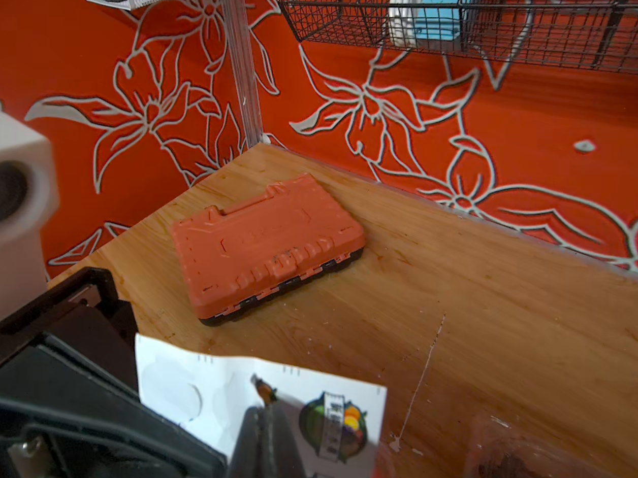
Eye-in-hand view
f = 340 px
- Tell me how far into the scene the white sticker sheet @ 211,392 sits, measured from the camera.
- 9.6 cm.
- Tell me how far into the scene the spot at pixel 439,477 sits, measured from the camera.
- 35.4 cm.
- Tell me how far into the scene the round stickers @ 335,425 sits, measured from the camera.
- 9.5 cm.
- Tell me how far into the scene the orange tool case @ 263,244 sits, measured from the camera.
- 50.3 cm.
